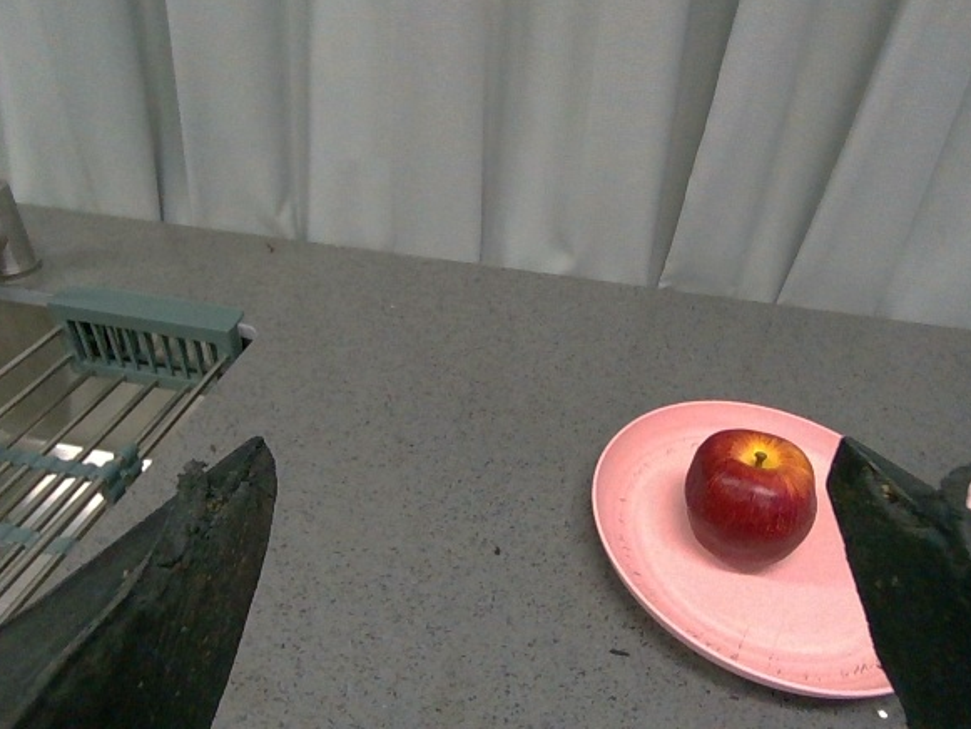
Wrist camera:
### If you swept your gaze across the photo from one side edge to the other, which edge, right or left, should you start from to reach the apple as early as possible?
right

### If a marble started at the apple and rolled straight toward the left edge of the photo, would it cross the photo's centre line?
yes

